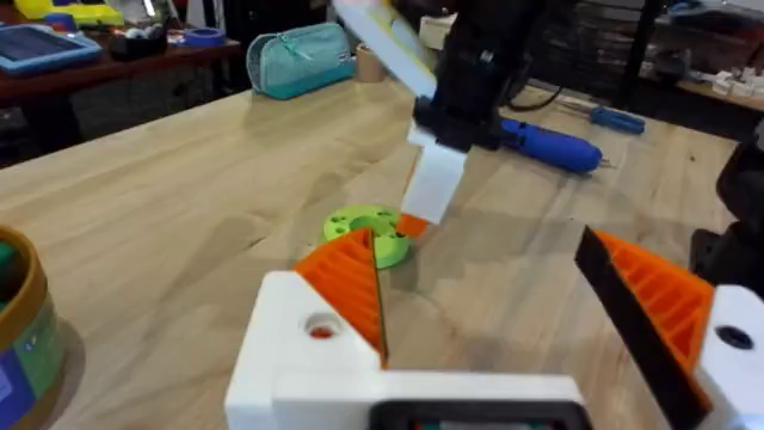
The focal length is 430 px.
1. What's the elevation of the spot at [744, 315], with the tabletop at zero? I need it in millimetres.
223
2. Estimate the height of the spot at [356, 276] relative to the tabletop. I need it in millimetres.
212
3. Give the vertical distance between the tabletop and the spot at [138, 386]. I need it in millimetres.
0
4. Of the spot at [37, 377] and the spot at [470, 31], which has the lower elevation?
spot at [37, 377]
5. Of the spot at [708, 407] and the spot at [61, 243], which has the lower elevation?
spot at [61, 243]
